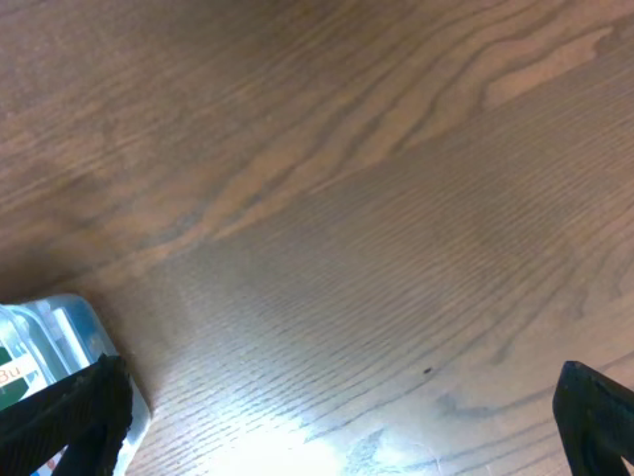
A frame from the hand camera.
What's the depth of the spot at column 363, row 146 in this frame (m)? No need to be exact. Roughly 0.31 meters.
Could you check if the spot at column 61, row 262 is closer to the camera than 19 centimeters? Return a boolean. false
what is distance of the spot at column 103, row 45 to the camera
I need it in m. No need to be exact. Its depth is about 0.30 meters.
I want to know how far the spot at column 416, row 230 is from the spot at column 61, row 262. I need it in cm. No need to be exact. They're about 25 centimeters apart.
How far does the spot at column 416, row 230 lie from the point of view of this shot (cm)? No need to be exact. Looks like 31 centimeters.
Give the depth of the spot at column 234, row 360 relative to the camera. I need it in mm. 311 millimeters from the camera.
